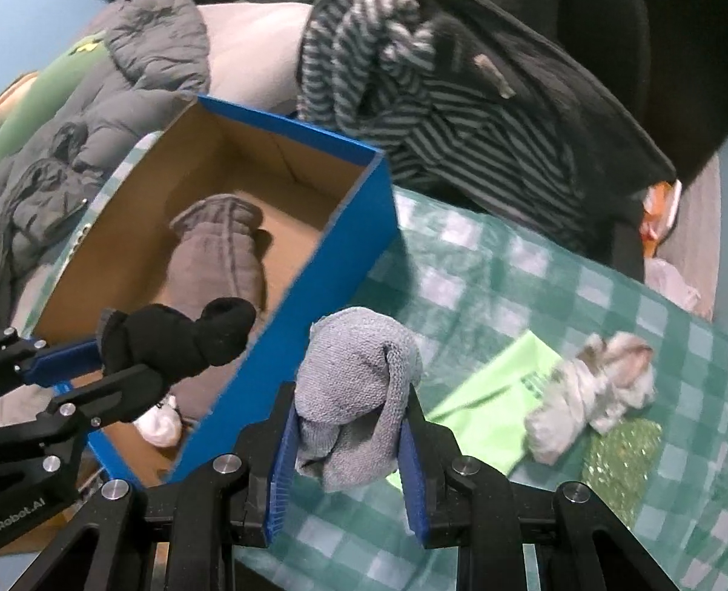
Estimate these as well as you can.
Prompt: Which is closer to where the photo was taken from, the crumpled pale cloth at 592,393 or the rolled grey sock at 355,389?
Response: The rolled grey sock

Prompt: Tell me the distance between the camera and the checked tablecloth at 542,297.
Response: 30.3 centimetres

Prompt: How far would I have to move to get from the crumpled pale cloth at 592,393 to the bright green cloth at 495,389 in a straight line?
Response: 8.0 centimetres

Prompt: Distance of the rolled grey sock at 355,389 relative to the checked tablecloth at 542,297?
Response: 26.0 centimetres

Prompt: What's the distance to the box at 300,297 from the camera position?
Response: 23.9 centimetres

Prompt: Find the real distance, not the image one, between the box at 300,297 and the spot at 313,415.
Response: 14.5 centimetres

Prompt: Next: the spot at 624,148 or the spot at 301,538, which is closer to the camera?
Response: The spot at 301,538

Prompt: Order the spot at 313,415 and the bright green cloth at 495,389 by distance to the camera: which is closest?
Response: The spot at 313,415

